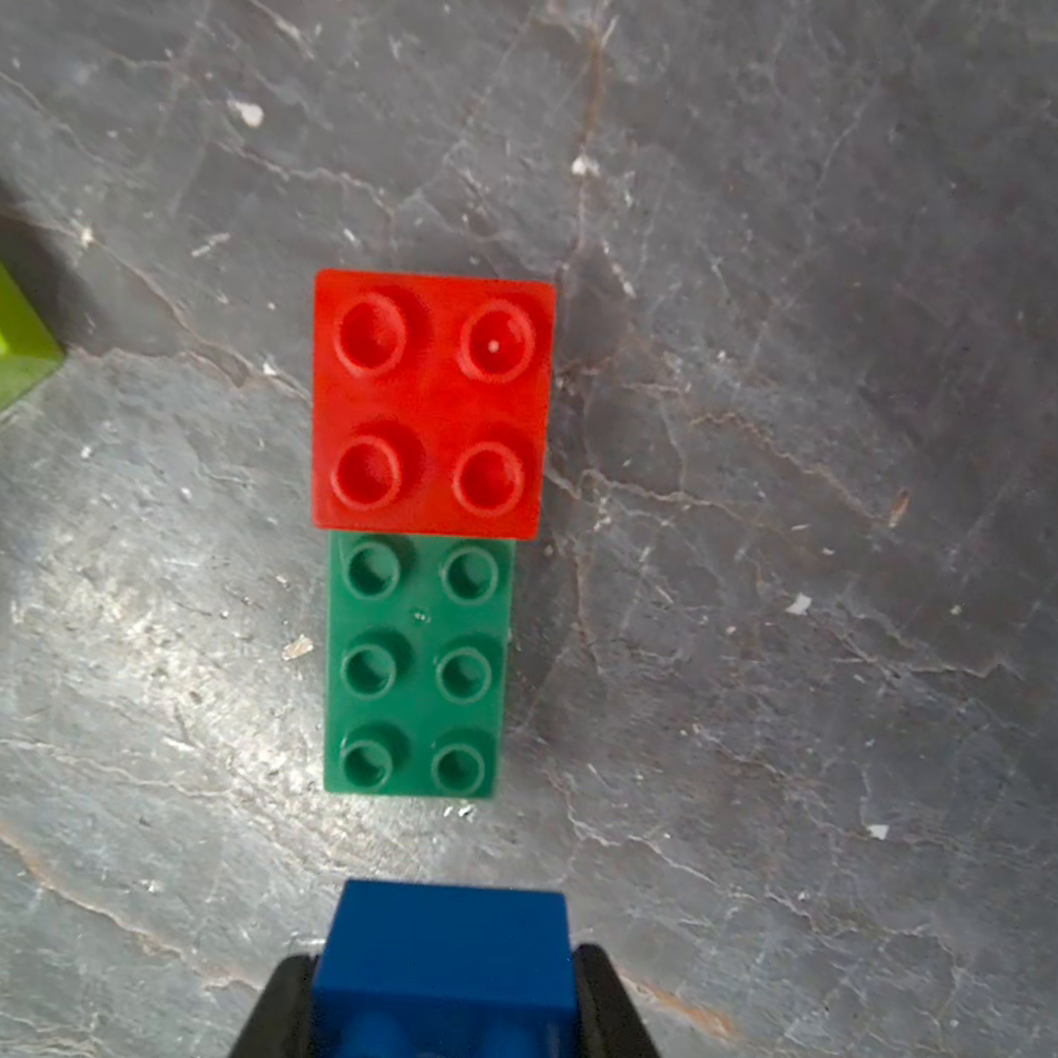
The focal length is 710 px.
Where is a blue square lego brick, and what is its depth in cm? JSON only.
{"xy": [446, 980], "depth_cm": 8.7}
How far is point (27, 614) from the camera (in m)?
0.14
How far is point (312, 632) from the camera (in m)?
0.14
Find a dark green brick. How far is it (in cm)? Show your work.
Location: (419, 590)
Edges: (327, 661), (505, 670)
Size in pixels = √((505 - 327)² + (670 - 661)²) = 178 px
Real size ≈ 3.0 cm
Distance from the camera = focal length × real size / size in pixels = 710 × 3.0 / 178 = 12.0 cm
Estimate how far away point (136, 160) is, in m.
0.12
